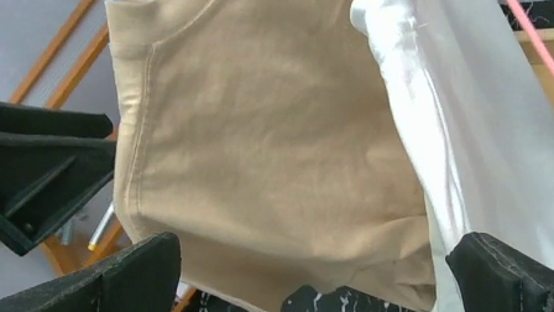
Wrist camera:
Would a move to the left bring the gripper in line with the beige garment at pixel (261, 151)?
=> Yes
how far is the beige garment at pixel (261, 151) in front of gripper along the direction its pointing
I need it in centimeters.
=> Roughly 17.1 centimeters.
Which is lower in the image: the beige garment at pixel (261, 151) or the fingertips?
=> The fingertips.
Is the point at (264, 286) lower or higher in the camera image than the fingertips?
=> Lower.
